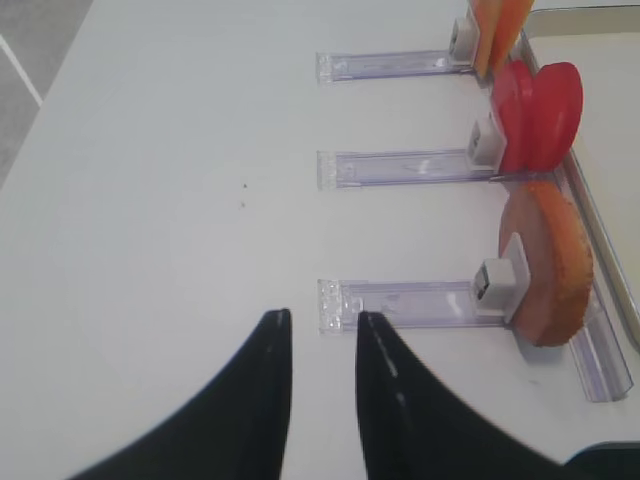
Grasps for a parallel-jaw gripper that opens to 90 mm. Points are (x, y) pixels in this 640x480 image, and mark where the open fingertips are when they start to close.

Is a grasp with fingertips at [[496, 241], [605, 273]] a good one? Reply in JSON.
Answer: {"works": true}

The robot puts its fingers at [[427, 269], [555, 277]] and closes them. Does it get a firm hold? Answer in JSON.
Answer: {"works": false, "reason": "finger_hits_object"}

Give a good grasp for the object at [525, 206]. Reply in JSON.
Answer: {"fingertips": [[487, 255], [601, 240]]}

